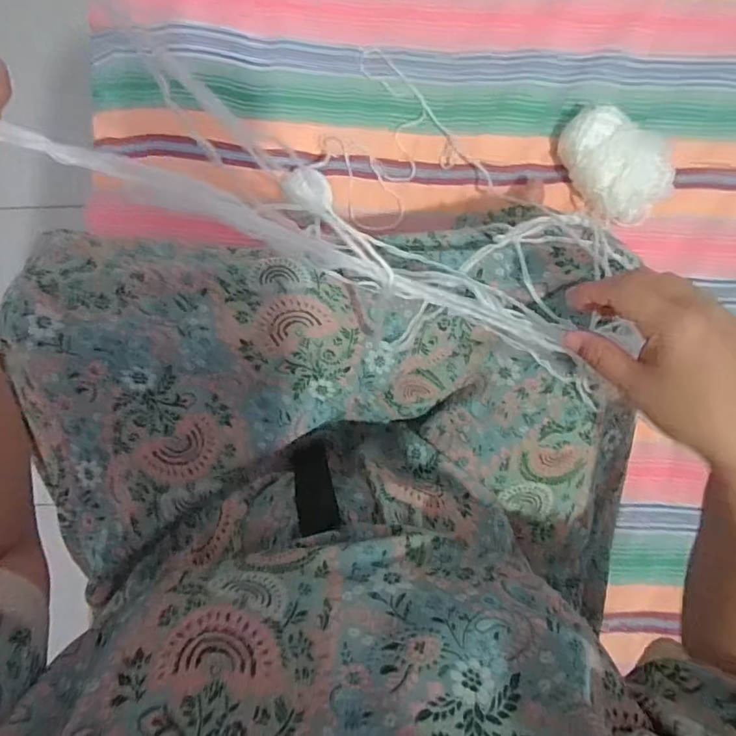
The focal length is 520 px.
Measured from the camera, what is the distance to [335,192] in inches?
22.09

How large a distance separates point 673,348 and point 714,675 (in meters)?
0.198

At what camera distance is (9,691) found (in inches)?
9.95

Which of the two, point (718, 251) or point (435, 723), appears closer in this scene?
point (435, 723)

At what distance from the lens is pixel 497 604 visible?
0.298 m

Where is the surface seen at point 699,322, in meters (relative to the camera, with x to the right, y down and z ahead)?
(0.180, -0.025, 0.282)

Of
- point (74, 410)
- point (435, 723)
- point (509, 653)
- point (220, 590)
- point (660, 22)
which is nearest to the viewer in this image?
point (435, 723)

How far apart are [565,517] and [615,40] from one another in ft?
1.745

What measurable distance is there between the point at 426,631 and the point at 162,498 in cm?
24.0

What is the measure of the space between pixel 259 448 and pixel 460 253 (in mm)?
239

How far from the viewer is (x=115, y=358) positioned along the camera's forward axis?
1.337 feet

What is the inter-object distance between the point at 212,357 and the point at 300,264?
0.106 metres

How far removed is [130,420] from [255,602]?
18.9 cm

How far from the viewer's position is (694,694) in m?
0.313

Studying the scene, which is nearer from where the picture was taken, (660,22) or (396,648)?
(396,648)

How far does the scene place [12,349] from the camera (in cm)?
40.9

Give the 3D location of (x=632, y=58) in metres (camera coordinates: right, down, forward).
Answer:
(0.294, -0.344, 0.576)

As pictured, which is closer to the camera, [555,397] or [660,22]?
[555,397]

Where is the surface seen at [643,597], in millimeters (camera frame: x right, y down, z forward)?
(279, 233, 527)

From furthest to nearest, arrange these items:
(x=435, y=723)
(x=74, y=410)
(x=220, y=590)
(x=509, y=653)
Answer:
(x=74, y=410)
(x=220, y=590)
(x=509, y=653)
(x=435, y=723)

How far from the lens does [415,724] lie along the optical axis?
0.827 feet

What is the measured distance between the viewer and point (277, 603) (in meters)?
0.305

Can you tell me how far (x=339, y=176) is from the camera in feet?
1.833
